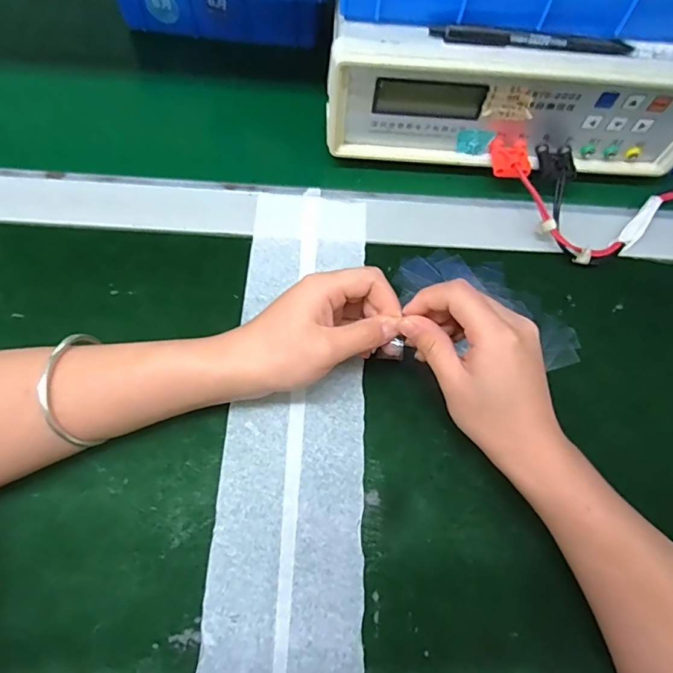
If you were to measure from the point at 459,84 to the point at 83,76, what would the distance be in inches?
14.88

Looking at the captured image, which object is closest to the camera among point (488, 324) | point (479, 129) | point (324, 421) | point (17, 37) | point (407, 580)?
point (488, 324)

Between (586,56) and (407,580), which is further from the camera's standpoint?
(586,56)

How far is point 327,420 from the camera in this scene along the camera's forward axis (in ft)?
1.048

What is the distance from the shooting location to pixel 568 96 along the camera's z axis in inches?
13.47

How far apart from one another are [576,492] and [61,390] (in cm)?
28.1

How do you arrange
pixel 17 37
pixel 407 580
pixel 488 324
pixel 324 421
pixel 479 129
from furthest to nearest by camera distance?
pixel 17 37 → pixel 479 129 → pixel 324 421 → pixel 407 580 → pixel 488 324

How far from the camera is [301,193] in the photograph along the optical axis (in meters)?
0.393

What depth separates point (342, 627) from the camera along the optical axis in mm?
272

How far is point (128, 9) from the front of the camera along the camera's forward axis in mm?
426

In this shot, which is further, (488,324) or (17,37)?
(17,37)

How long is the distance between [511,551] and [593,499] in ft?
0.223

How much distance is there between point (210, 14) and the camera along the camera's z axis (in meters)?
0.429

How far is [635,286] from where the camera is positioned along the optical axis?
37.5cm

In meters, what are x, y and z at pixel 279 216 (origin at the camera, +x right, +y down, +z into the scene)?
(-0.046, -0.096, 0.379)

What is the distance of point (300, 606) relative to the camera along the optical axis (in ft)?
0.901

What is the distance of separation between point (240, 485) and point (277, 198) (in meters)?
0.226

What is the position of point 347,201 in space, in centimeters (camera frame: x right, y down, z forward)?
(0.9, -11.2, 39.1)

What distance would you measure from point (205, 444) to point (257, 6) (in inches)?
15.09

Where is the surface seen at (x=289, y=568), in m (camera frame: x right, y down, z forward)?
(-0.028, 0.139, 0.282)

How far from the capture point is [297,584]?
0.279m

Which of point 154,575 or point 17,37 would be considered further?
point 17,37
